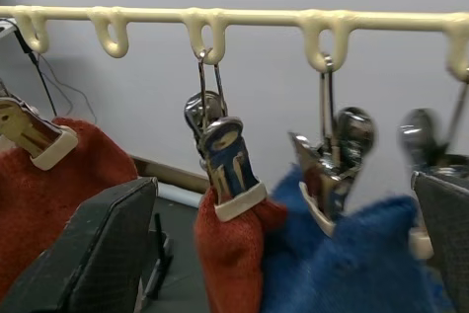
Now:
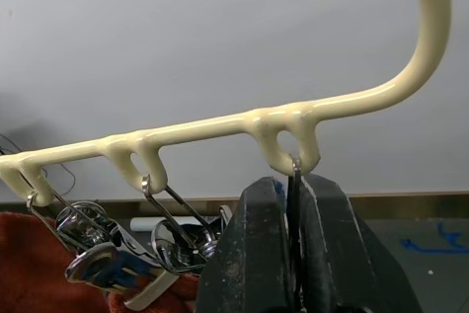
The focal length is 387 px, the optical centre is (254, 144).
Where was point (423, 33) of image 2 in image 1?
moved
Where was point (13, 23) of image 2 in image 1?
out of view
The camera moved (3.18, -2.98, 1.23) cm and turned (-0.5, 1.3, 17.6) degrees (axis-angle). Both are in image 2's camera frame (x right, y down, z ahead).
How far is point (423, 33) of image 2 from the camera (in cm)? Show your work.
Same point in image 1: it moved, so can't triangulate
Estimated depth ≈ 7.9 cm
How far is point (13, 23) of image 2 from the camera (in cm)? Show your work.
Same point in image 1: out of view, so can't triangulate
Estimated depth ≈ 88.1 cm
